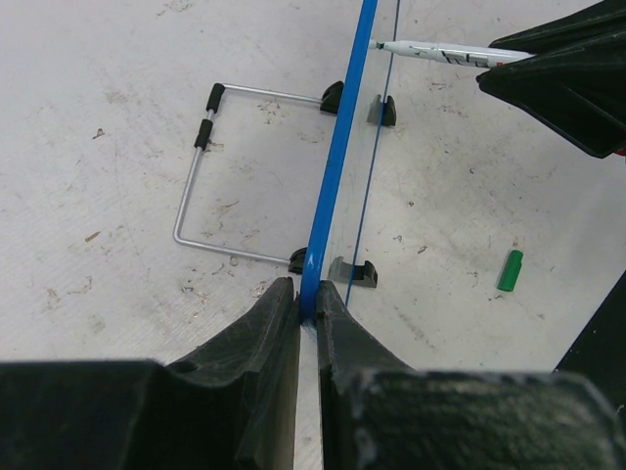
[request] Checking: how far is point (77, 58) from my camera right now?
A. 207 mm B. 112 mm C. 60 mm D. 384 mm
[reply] D
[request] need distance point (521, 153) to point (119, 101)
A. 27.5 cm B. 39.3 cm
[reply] B
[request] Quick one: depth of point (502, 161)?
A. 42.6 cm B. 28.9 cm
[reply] A
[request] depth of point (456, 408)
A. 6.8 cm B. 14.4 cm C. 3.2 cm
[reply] C
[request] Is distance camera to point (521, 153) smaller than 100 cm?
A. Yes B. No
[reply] A
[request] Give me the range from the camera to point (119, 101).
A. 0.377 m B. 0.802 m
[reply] A
